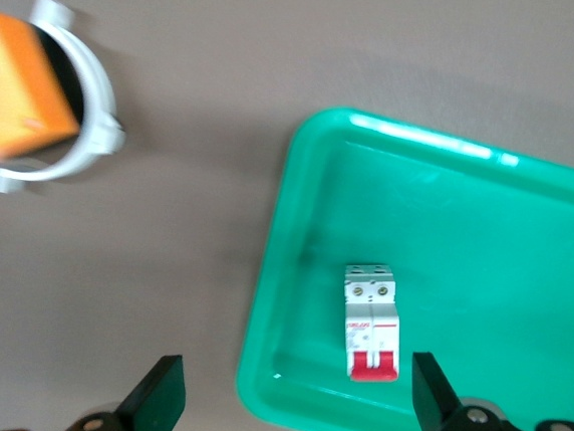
> The white circuit breaker at (368, 284) width? Spell it out.
three centimetres
> What's the overall length of the white circuit breaker at (368, 284)? Spell it out.
eight centimetres
> Please report the distance between the lens and the green tray at (512, 251). Spell it out.
thirty centimetres
